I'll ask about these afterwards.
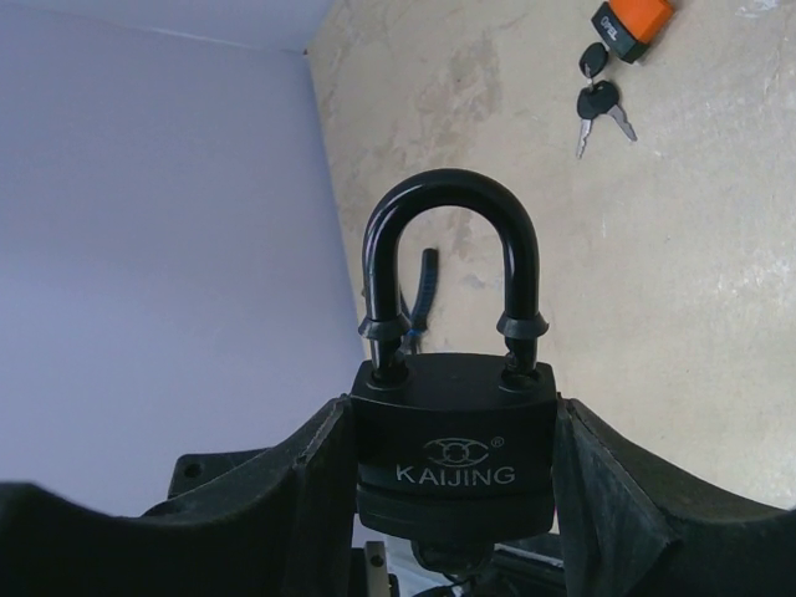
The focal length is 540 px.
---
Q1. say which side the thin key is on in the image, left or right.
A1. Right

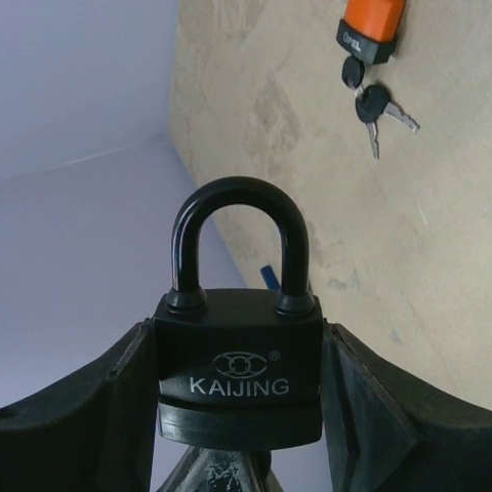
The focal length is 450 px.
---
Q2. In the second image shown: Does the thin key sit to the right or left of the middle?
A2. Right

